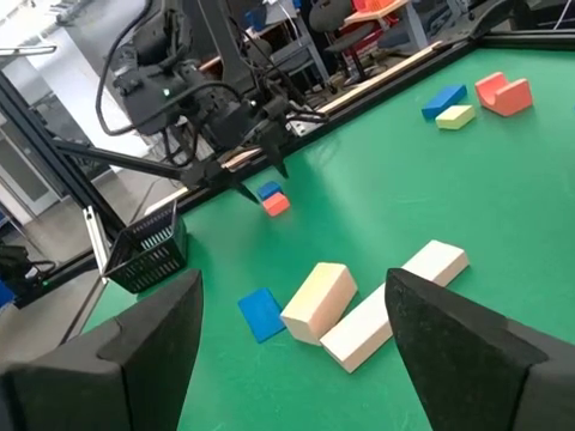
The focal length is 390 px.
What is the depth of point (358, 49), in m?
3.51
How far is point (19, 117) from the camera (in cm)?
61.5
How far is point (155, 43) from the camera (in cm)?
47.2
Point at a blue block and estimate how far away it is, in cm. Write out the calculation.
Pixel: (260, 309)
Edge pixels: (252, 295), (274, 334)
Span in the image = sqrt((274 - 252)^2 + (334 - 295)^2) = 45 px
Actual span ≈ 4.0 cm
Distance = focal length * actual span / span in the image = 390 * 4.0 / 45 = 34.7 cm
